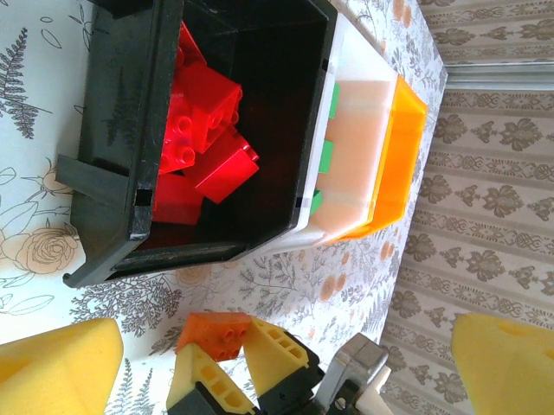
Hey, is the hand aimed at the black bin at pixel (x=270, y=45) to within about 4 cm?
Nope.
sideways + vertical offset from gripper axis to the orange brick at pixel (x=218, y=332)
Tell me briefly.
You'd move 4.7 cm left and 11.8 cm down.
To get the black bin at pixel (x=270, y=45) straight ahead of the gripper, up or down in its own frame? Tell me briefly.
It's up.
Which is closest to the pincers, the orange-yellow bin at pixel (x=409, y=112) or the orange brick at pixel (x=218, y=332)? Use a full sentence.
When the orange-yellow bin at pixel (x=409, y=112) and the orange brick at pixel (x=218, y=332) are compared by distance to the fingertips, the closer is the orange brick.
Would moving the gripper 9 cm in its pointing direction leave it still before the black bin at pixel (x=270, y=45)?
Yep.
